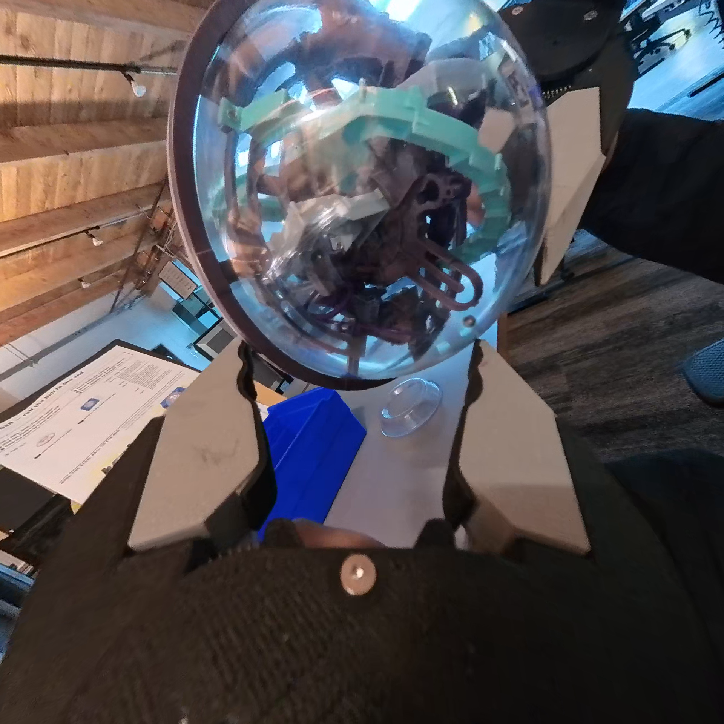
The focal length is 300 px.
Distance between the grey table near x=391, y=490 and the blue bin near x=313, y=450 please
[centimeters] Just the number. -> 11.5
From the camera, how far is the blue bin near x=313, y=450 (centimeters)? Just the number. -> 40.3
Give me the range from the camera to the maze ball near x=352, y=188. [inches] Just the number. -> 3.5
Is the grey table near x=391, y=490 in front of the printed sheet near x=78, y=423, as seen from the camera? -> yes
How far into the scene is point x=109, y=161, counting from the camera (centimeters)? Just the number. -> 367.2
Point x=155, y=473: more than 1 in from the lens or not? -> yes
